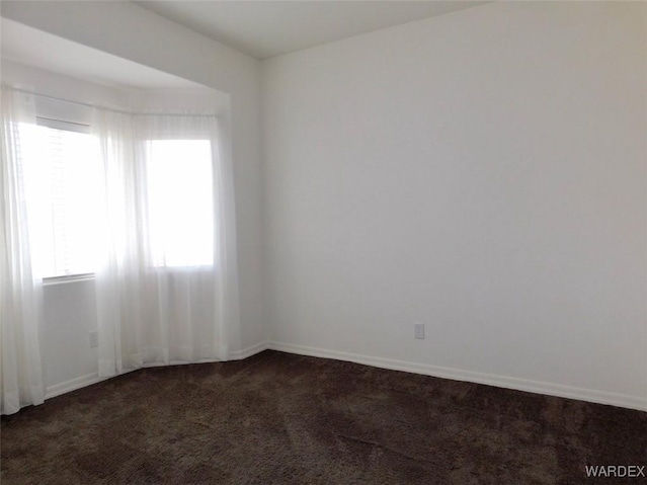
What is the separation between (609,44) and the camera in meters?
2.84

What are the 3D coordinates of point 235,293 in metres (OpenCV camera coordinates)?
(-0.83, 0.48, 4.04)

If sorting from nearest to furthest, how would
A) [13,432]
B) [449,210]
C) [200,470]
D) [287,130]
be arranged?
[200,470] → [13,432] → [449,210] → [287,130]

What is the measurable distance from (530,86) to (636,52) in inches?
24.9

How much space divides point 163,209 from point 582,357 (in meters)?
3.55

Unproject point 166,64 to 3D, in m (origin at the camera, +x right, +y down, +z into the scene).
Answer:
(-1.24, -1.41, 3.37)

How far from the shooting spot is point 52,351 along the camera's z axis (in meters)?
3.31

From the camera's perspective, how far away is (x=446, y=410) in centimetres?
288

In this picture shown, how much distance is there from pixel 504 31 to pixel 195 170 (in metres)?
2.75

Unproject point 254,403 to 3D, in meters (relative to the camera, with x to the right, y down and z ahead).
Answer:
(-0.49, 1.16, 3.07)

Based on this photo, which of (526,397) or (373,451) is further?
(526,397)

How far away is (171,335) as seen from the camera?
3968mm

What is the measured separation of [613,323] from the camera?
2.91 meters

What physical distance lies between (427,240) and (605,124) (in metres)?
1.45

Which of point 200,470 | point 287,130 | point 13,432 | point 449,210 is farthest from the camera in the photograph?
point 287,130

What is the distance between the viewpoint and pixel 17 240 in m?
2.94

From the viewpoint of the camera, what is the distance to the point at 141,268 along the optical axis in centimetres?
384

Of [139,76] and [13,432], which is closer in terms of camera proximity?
[13,432]

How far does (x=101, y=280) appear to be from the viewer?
3547 millimetres

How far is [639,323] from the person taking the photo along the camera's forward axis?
2.83m

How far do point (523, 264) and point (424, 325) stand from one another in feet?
3.05

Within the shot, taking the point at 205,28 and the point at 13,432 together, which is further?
the point at 205,28

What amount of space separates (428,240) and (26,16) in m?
3.08
